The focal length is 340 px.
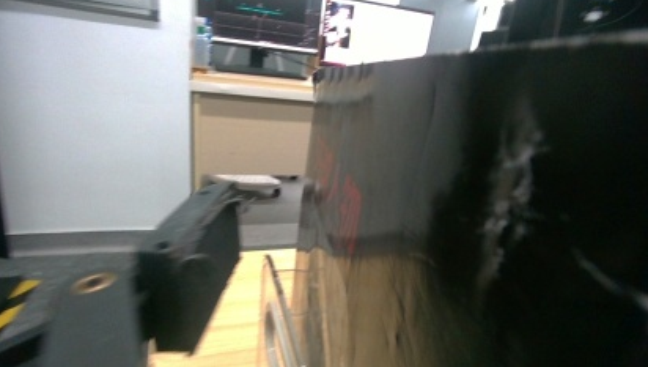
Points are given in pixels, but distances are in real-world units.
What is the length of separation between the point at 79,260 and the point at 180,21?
39.97 inches

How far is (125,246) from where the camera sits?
4.790 ft

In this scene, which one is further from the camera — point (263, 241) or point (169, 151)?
point (263, 241)

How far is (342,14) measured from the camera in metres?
1.66

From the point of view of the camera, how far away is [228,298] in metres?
0.39

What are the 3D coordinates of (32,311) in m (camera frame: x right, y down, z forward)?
(-0.952, 0.416, 1.114)

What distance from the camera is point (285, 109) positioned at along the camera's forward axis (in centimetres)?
145.2

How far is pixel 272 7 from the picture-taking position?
63.80 inches

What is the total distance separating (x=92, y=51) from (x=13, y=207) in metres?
0.68

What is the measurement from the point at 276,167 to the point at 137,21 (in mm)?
752

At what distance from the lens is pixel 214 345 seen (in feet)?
1.07

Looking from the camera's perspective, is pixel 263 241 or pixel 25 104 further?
pixel 263 241

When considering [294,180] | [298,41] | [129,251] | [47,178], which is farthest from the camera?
[294,180]

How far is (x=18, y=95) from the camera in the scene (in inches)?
45.98

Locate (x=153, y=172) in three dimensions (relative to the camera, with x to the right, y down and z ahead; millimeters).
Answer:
(-698, -45, 1394)

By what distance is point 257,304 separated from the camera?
385 mm

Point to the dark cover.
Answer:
(483, 205)

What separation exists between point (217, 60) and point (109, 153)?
0.73m
